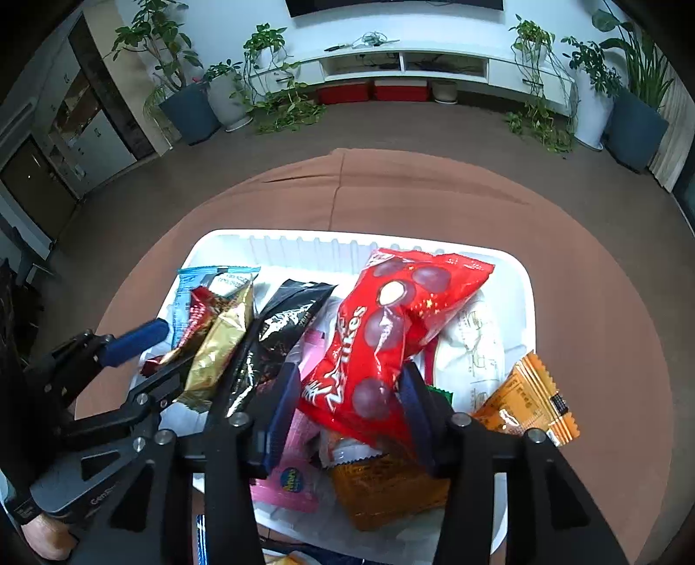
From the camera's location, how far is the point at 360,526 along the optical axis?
0.105 m

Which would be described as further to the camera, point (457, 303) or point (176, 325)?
point (176, 325)

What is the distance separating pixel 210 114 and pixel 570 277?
268.2 cm

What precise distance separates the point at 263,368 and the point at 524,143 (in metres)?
1.681

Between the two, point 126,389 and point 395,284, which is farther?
point 126,389

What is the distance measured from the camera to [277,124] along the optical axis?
1539 mm

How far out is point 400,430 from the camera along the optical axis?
0.101 metres

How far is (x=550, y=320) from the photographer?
0.159 metres

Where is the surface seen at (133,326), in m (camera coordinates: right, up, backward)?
(-0.256, -0.028, -0.242)

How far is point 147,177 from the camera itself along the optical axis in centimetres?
196.4

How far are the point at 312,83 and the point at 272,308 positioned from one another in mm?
1976

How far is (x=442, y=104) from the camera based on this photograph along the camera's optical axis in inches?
53.32

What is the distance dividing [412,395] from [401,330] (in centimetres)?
3.1

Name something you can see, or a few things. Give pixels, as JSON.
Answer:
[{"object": "white TV bench", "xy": [404, 61]}]

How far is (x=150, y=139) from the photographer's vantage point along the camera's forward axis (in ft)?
6.287

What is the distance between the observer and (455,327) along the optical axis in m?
0.143

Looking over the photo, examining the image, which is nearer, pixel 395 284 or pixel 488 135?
pixel 395 284

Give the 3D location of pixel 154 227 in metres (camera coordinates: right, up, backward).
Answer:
(-1.261, 0.502, -1.361)
